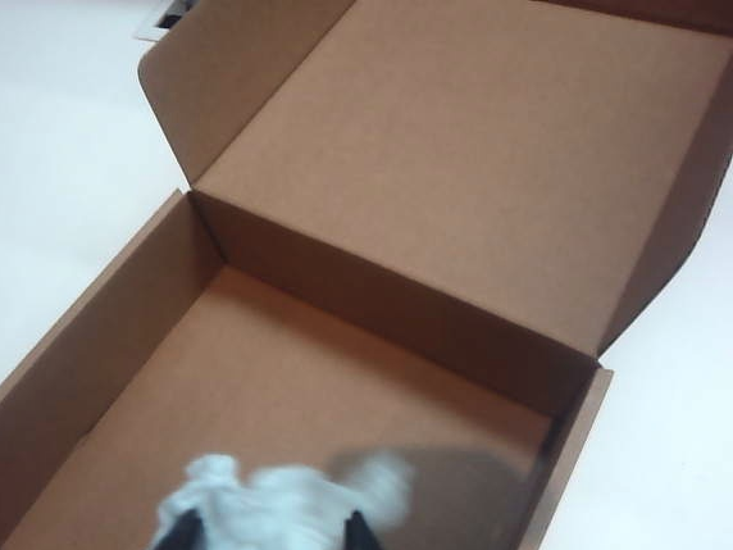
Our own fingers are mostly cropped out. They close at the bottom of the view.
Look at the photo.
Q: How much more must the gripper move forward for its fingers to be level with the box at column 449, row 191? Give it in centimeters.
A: 17.7
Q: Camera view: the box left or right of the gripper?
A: right
